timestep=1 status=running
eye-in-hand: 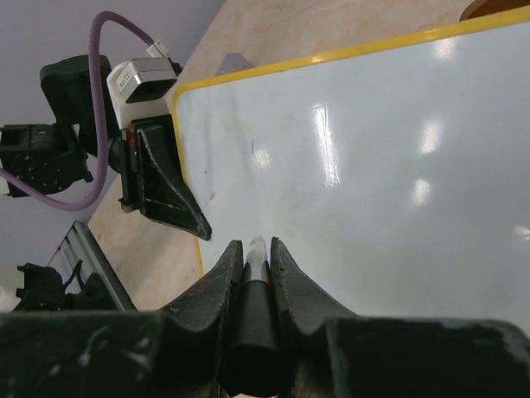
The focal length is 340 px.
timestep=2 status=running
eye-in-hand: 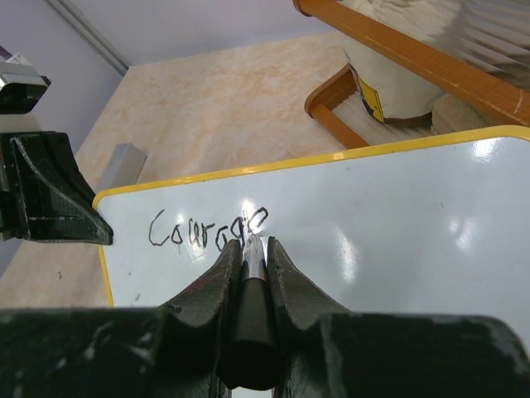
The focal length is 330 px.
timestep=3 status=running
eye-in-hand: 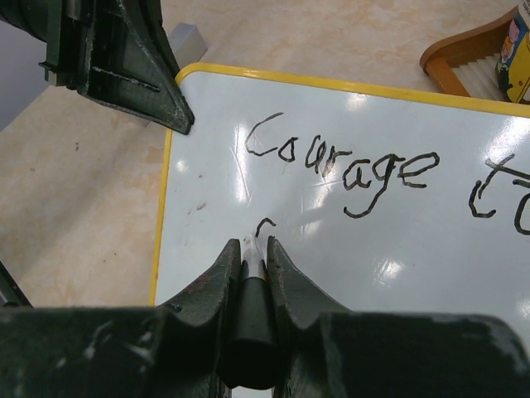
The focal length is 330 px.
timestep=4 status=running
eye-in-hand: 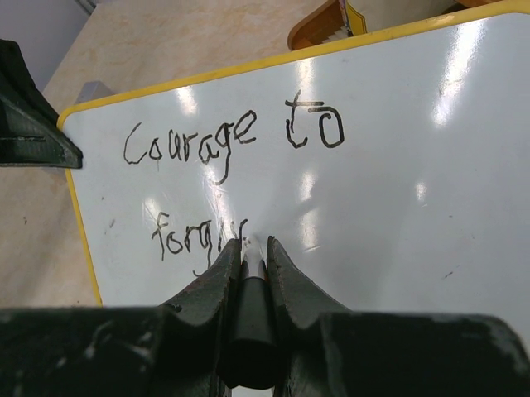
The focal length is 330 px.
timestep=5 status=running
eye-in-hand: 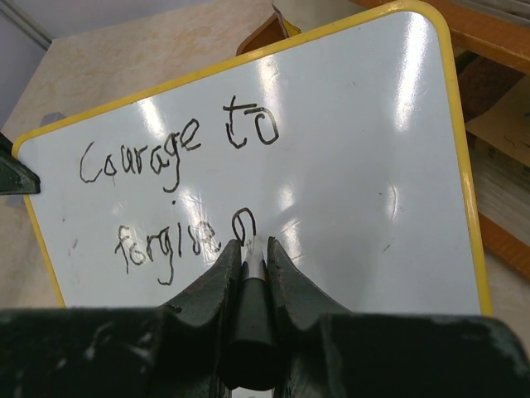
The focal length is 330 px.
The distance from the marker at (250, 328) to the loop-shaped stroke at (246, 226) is 15.6 cm.
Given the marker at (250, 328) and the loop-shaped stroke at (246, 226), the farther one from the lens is the loop-shaped stroke.
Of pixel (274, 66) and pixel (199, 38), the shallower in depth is pixel (274, 66).
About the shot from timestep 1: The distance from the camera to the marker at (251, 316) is 8.5 cm.
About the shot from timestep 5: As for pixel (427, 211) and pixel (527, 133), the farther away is pixel (527, 133).
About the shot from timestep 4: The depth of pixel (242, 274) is 11.9 cm.
